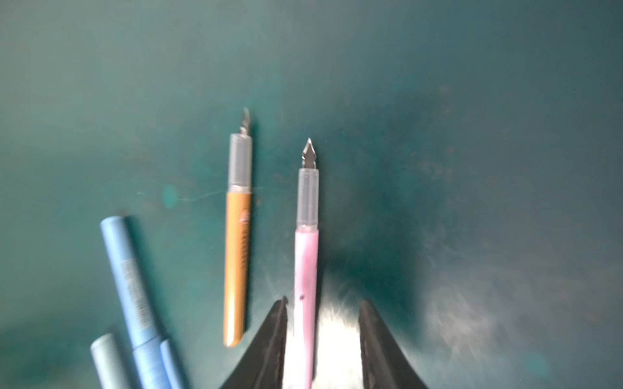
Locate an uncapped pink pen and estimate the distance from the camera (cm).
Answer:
(306,256), 11.1 cm

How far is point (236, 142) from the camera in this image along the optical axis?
12.3cm

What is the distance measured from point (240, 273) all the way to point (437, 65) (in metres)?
0.144

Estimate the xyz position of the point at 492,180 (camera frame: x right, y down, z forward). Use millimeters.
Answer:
(77, -3, 99)

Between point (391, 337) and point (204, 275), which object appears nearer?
point (391, 337)

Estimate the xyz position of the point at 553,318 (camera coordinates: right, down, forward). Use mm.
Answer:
(97, 52, 93)

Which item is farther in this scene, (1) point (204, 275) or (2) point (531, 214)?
(1) point (204, 275)

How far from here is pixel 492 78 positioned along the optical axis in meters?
0.100

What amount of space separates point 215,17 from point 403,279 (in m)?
0.183

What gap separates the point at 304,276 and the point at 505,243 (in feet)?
0.306

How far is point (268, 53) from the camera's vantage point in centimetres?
12.9

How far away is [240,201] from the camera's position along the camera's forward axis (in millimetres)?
121

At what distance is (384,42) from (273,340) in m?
0.134

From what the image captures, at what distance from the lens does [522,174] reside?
0.096 meters

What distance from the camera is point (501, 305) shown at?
9.7cm

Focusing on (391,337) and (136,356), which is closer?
(391,337)

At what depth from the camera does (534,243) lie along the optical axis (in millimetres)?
95

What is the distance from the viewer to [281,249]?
124 mm
